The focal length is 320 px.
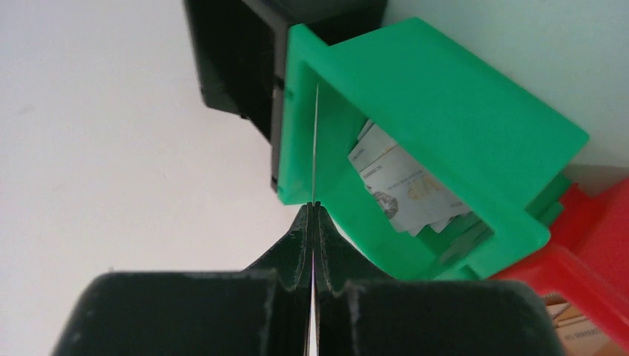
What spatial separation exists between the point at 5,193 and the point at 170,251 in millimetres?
159

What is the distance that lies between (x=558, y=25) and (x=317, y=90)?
0.10 m

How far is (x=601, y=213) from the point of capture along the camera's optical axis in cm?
11.4

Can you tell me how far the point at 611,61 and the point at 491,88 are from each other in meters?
0.04

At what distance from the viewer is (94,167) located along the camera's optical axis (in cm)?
32.0

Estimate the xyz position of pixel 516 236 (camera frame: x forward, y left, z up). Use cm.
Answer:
(9.4, -5.9, -1.7)

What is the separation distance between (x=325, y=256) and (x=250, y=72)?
25.4cm

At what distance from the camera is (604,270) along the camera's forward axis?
0.09m

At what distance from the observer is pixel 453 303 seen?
0.104 ft

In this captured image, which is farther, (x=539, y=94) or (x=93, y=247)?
(x=93, y=247)

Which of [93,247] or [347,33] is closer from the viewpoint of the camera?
[347,33]

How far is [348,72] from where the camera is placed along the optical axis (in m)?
0.13

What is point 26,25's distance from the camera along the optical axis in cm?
27.2

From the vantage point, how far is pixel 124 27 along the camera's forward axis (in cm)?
31.1

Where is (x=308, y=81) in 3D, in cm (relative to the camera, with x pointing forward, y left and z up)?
(15.4, 0.4, 4.7)

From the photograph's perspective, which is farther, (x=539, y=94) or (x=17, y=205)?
(x=17, y=205)

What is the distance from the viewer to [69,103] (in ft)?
0.98

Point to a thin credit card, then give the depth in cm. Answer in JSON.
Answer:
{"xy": [314, 152], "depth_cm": 21.0}
